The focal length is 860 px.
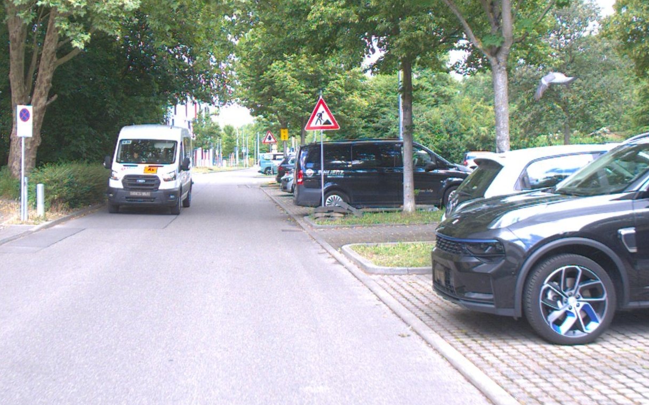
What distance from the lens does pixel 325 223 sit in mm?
18896

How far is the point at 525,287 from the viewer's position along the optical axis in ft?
23.1

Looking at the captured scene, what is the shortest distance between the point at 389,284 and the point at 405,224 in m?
8.17

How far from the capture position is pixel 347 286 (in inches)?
416

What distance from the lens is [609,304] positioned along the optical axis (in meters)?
7.16

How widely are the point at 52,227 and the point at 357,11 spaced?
8063mm

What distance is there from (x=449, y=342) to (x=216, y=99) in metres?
31.2

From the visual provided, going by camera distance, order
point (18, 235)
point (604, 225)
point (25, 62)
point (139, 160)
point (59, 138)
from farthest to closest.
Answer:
point (59, 138), point (25, 62), point (139, 160), point (18, 235), point (604, 225)

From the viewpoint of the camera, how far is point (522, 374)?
20.4ft

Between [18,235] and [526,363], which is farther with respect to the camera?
[18,235]

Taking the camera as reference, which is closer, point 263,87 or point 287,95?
point 287,95

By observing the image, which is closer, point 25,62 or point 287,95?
point 25,62

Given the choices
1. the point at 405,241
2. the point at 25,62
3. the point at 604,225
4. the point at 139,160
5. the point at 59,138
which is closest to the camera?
the point at 604,225

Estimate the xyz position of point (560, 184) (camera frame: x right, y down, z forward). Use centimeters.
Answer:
(231, -18, 862)

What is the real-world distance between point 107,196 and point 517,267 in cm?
2327

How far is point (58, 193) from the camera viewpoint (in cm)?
2097

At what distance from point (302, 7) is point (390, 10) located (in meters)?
3.14

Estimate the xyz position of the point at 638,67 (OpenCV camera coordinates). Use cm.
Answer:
(1526, -630, 4288)

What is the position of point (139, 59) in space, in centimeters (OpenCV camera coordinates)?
(-759, -558, 3450)

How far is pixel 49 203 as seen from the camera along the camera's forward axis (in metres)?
20.8

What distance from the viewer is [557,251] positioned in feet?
24.4

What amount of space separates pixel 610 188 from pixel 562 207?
62 centimetres

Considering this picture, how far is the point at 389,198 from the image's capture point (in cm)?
2261
